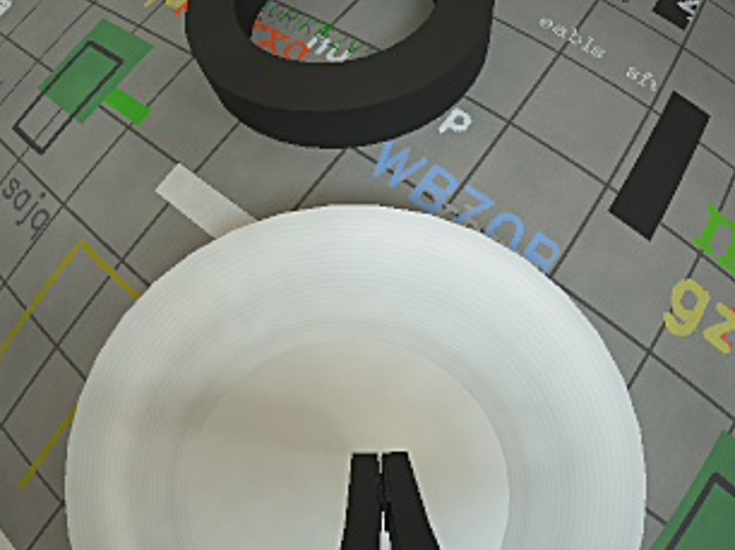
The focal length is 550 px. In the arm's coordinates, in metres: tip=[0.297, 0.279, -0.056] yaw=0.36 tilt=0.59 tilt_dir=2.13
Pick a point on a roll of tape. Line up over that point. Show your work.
Roll of tape: at (356, 87)
Going straight down, the gripper lands at: (381, 465)
Offset right in the picture ≈ -0.003 m
Offset up in the picture ≈ 0.112 m
Picture right, in the arm's axes = (cos(yaw), sin(yaw)) = (cos(0.36), sin(0.36)) = (0.936, 0.352)
Picture up, in the arm's axes = (-sin(yaw), cos(yaw)) = (-0.352, 0.936)
Move = offset right · picture right + offset up · picture up = -0.003 · (0.936, 0.352) + 0.112 · (-0.352, 0.936) = (-0.042, 0.104) m
New position = tip + move = (0.297, 0.279) + (-0.042, 0.104) = (0.255, 0.383) m
Length of the move = √((-0.042)² + 0.104²) = 0.112 m
Lined up already (within 0.02 m)? 0.112 ≥ 0.02, so no
